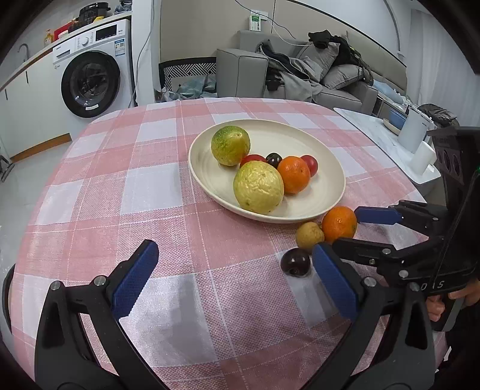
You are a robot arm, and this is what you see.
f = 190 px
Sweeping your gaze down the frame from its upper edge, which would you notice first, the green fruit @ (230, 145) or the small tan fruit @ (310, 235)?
The green fruit

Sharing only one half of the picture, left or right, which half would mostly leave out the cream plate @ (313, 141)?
Left

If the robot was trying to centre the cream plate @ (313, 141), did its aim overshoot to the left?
Yes

